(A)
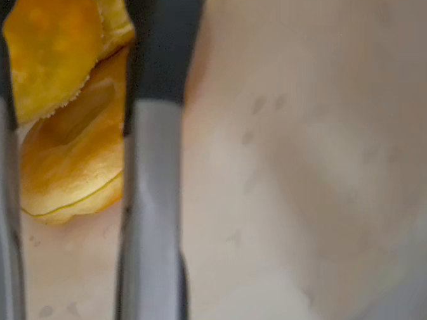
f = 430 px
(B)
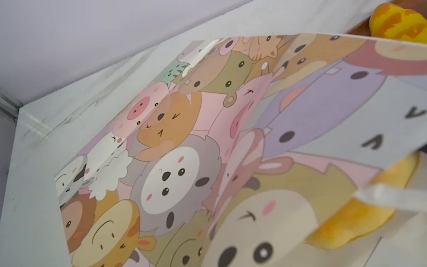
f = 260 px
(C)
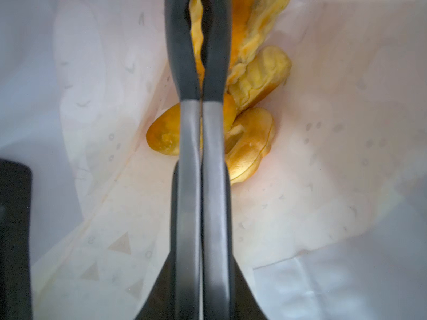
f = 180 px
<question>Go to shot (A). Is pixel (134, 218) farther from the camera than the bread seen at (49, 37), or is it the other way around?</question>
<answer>the bread seen at (49, 37)</answer>
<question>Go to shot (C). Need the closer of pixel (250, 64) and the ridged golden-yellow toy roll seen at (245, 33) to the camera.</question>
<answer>the ridged golden-yellow toy roll seen at (245, 33)</answer>
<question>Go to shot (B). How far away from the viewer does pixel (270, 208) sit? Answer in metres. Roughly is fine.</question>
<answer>around 0.08 meters</answer>
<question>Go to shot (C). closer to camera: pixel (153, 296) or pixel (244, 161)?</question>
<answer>pixel (153, 296)</answer>
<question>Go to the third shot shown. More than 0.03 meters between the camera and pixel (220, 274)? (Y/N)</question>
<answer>Y</answer>
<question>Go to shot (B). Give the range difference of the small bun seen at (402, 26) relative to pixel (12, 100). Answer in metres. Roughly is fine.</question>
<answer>around -0.19 meters</answer>
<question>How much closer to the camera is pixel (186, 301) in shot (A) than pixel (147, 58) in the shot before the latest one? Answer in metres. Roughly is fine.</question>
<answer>0.41 meters</answer>
